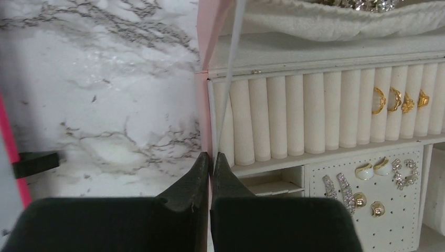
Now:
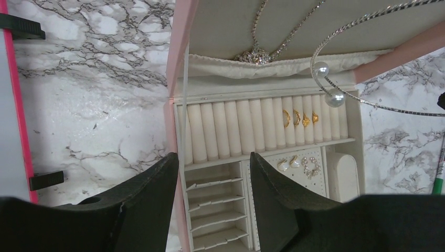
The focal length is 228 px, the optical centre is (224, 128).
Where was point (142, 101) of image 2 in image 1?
[154, 67]
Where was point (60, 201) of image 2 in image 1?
[61, 185]
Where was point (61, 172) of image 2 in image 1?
[55, 155]
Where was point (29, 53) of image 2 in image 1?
out of view
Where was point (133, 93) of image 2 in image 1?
[141, 56]
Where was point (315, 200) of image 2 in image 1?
on the gripper
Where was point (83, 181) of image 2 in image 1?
[84, 164]
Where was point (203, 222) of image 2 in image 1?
hidden
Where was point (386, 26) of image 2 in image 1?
out of view
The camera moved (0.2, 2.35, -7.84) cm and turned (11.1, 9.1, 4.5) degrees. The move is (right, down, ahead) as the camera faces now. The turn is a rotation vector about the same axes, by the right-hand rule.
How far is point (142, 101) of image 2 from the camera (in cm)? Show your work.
In image 1: (154, 67)
Lens distortion: small
With the camera's turn undone = (154, 67) rotated by (-11.1, -9.1, -4.5) degrees = (112, 117)
Disparity in x = 112 - 142 = -30 px
Pixels from centre = 112 - 224 = -112 px
Depth = (focal length · move right - pixels from centre · move ahead) / disparity = (228 · 0.2 - (-112) · (-7.84)) / (-30) = (45.6 - 878.08) / (-30) = -832.48 / (-30) = 27.7 cm
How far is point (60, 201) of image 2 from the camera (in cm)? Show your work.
In image 1: (61, 185)
Lens distortion: small
With the camera's turn undone = (61, 185) rotated by (-11.1, -9.1, -4.5) degrees = (-11, 266)
Disparity in x = -11 - 60 = -71 px
Pixels from centre = -11 - 224 = -235 px
Depth = (focal length · move right - pixels from centre · move ahead) / disparity = (228 · 0.2 - (-235) · (-7.84)) / (-71) = (45.6 - 1842.4) / (-71) = -1796.8 / (-71) = 25.3 cm
